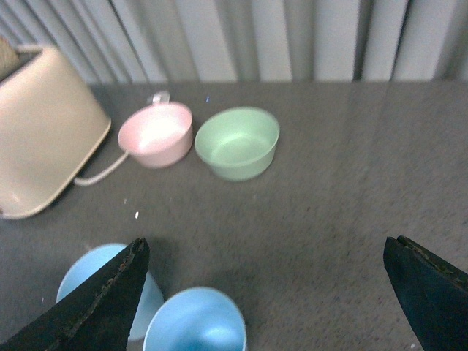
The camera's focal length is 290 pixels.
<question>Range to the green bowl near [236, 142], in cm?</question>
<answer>45.4</answer>
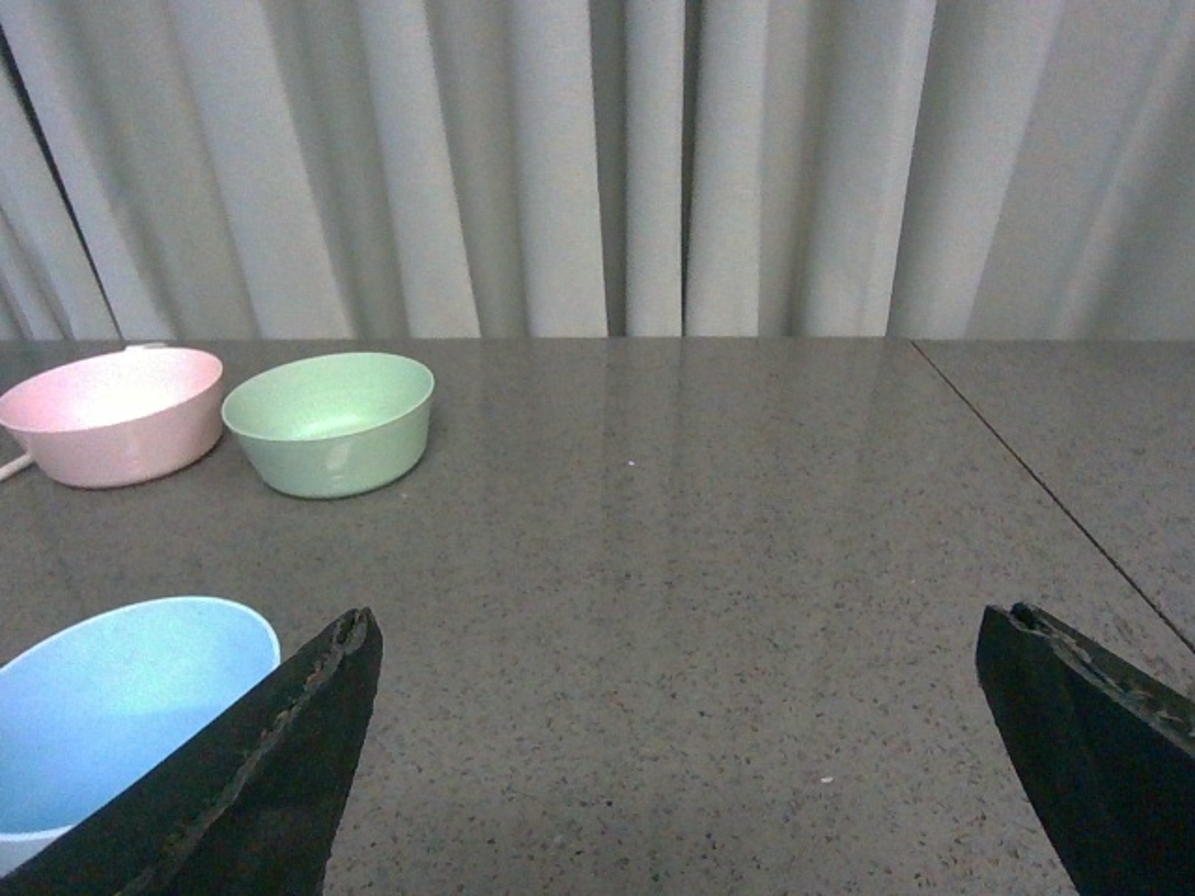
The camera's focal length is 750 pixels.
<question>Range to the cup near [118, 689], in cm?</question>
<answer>21.8</answer>
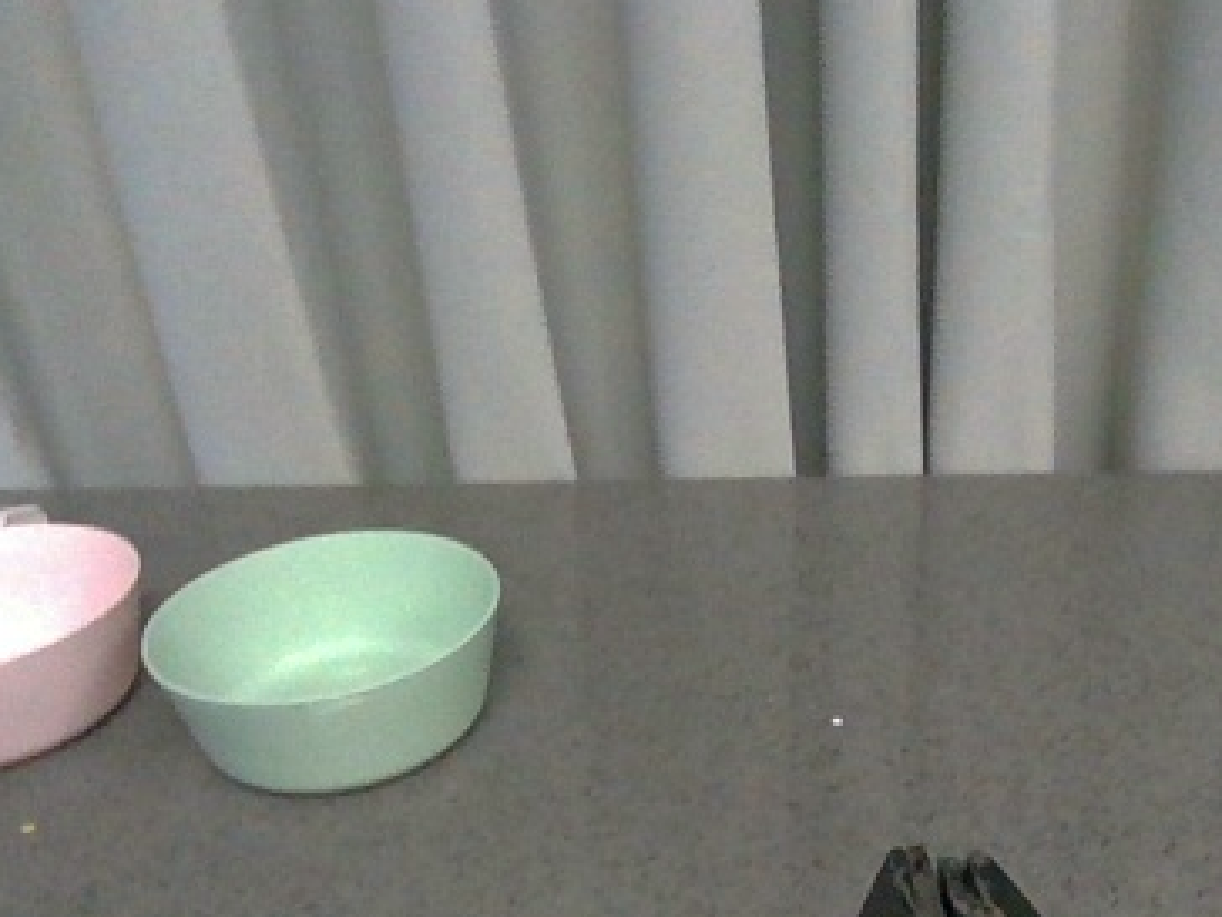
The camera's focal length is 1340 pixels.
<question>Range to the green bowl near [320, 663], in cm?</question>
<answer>50.3</answer>
